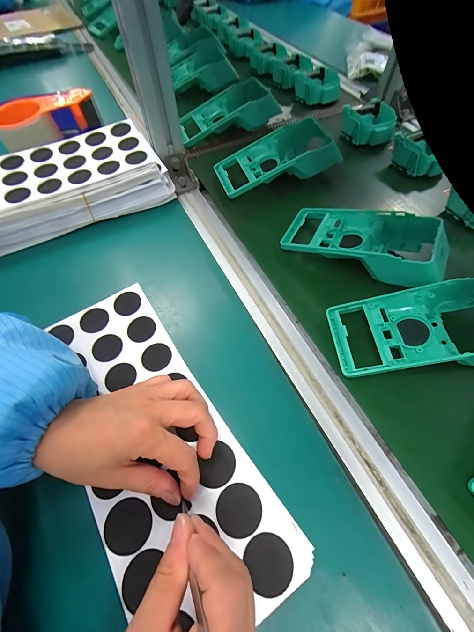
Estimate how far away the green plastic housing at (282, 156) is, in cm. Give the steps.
Opposite edges: (223, 190), (330, 137)
Real span ≈ 18.7 cm
Span in pixels = sqrt((330 - 223)^2 + (190 - 137)^2) = 119 px
Focal length ≈ 280 px
Distance = focal length * real span / span in pixels = 280 * 18.7 / 119 = 44.0 cm
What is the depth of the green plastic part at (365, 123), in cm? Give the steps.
Opposite edges: (341, 123), (396, 123)
Real span ≈ 9.7 cm
Span in pixels = 396 - 341 = 55 px
Distance = focal length * real span / span in pixels = 280 * 9.7 / 55 = 49.4 cm
